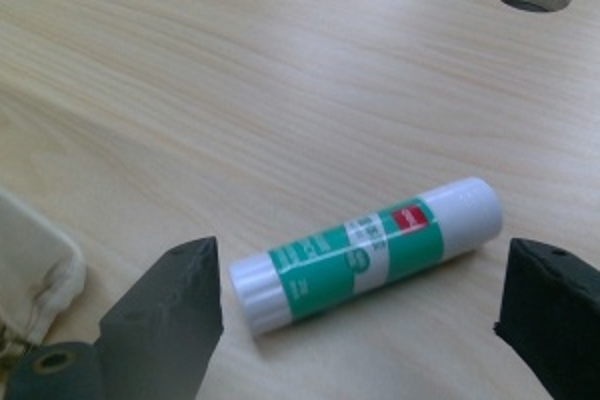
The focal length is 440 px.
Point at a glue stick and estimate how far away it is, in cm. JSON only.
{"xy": [371, 253], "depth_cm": 14.4}
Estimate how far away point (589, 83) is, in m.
0.229
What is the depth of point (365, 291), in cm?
15.1
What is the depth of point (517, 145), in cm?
20.5
